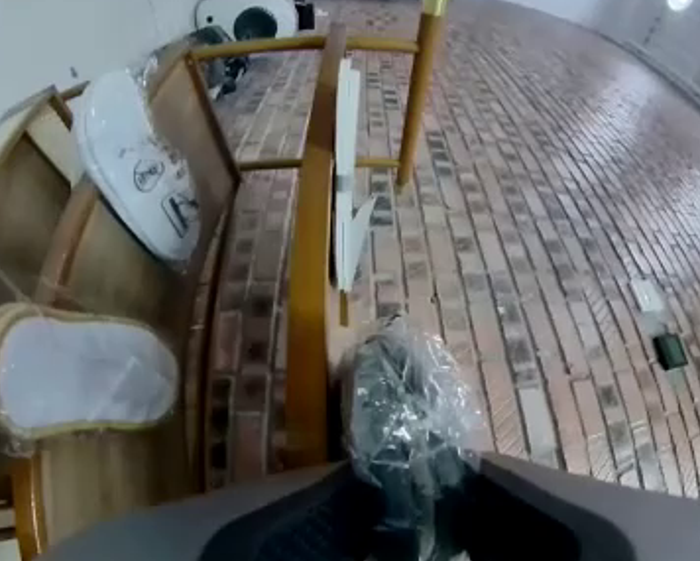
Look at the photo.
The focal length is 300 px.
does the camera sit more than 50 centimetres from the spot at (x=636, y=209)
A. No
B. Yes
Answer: B.
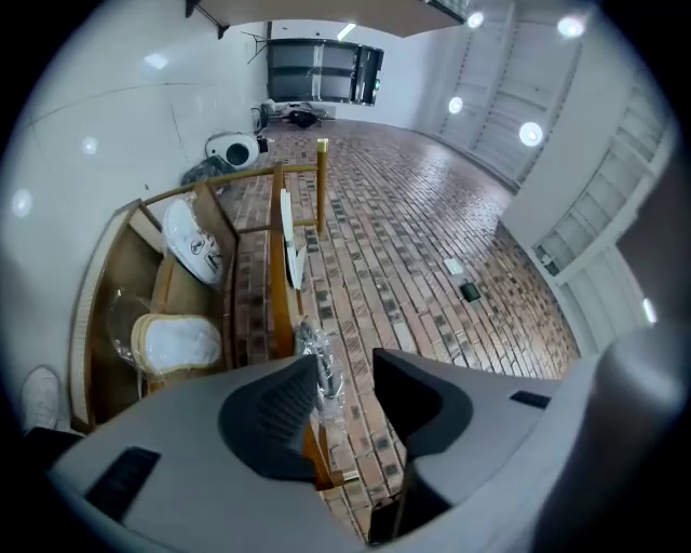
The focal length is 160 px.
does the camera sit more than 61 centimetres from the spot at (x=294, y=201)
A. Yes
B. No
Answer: A.
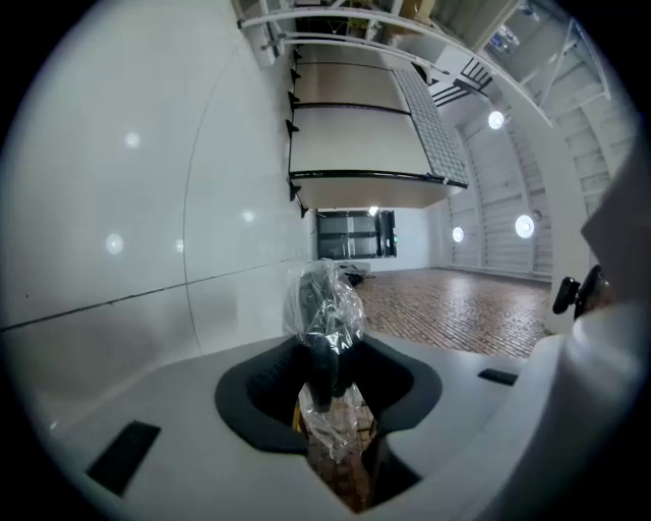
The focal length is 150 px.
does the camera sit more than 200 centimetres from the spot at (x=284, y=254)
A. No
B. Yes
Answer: A.
